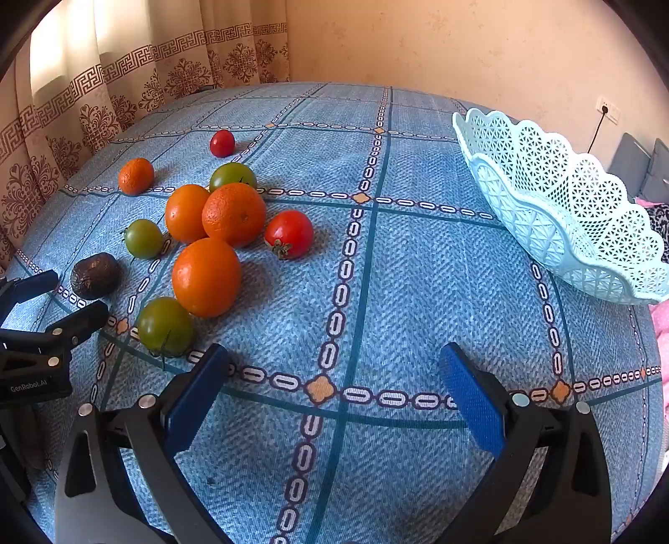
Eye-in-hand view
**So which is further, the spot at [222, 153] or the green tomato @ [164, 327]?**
That's the spot at [222, 153].

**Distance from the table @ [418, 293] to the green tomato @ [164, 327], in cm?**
Somewhere around 12.8 centimetres.

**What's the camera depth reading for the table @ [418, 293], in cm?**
Close to 13.1 centimetres.

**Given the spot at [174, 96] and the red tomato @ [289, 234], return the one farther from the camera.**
It's the spot at [174, 96].

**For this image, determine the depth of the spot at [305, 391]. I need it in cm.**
Approximately 10.3 centimetres.

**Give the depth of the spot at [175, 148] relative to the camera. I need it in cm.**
24.1 centimetres.

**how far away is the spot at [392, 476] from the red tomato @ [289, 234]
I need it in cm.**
approx 12.5 centimetres

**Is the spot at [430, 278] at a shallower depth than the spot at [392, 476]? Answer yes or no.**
no

